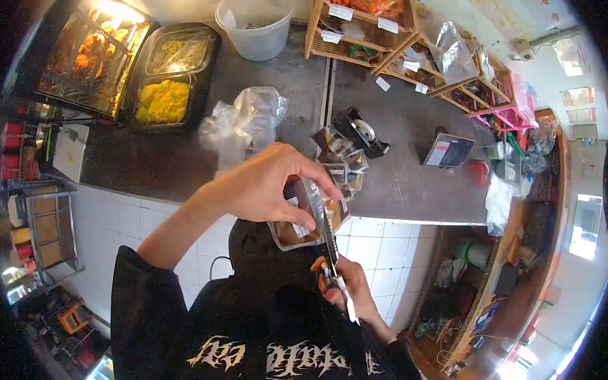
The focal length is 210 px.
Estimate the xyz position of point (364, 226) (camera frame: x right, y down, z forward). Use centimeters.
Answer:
(48.6, 29.8, 161.4)

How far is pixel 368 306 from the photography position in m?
0.28

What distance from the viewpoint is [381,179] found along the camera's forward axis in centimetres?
75.4

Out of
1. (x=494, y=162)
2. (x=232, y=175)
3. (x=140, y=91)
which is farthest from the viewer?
(x=494, y=162)

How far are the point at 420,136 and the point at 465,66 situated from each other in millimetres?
407

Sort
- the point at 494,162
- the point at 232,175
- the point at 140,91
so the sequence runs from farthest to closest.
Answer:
the point at 494,162 > the point at 140,91 > the point at 232,175

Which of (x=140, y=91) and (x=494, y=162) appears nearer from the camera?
(x=140, y=91)

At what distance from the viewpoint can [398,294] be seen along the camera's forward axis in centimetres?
170.9

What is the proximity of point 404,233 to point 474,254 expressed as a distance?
2.455 feet

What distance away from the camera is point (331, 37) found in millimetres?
500

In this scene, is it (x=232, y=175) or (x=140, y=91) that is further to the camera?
(x=140, y=91)

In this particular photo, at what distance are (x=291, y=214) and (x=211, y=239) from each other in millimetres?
1508

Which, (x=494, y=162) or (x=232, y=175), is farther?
(x=494, y=162)

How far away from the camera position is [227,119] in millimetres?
560

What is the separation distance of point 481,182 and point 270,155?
3.958 ft

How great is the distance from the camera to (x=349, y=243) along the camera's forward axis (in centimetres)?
160.9

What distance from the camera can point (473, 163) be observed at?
2.727 feet

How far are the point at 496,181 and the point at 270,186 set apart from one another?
131.9 cm

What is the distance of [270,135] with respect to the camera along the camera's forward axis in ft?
2.13

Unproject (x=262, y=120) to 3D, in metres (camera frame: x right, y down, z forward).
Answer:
(-0.130, -0.218, 0.619)

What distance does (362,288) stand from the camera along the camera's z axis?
28.1 cm

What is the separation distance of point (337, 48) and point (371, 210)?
65.4cm

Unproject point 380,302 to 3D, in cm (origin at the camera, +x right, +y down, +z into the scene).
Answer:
(73.5, 108.1, 167.7)
